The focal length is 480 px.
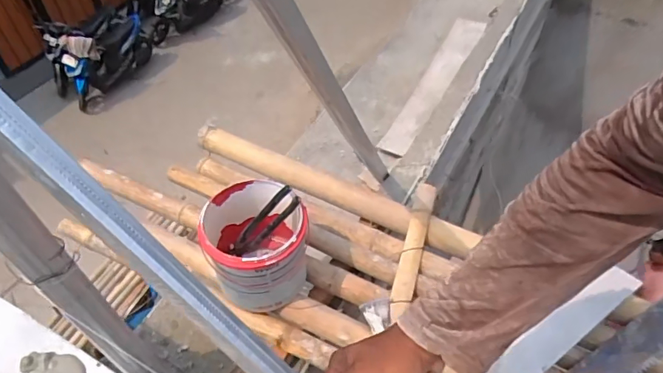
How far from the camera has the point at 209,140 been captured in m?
1.209

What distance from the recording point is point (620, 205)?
1.195 ft

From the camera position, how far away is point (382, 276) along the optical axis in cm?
99.4

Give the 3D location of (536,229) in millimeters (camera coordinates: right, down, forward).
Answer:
(168, 36, 392)

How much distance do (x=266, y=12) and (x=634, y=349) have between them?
0.848 meters

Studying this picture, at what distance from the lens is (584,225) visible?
37.7 centimetres

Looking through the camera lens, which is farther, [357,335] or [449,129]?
[449,129]

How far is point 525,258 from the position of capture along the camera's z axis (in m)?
0.392

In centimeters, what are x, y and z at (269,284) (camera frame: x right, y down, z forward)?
(-11.1, 17.5, 85.0)

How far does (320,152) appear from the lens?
2121 mm

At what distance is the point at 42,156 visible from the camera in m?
0.246

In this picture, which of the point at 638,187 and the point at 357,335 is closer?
the point at 638,187

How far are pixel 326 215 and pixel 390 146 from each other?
1.055 meters

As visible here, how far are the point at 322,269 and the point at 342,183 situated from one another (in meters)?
0.207

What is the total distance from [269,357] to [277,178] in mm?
859

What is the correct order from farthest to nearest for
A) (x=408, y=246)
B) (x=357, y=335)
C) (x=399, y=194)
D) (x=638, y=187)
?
(x=399, y=194) > (x=408, y=246) > (x=357, y=335) > (x=638, y=187)

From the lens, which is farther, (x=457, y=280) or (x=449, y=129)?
(x=449, y=129)

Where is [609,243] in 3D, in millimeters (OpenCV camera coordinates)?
(222, 46, 381)

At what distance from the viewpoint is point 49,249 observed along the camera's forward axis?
358mm

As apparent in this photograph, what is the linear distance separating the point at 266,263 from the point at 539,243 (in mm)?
495

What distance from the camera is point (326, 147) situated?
2121 mm

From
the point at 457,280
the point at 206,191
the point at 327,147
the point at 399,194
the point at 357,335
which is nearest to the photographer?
the point at 457,280

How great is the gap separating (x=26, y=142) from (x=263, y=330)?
29.26 inches
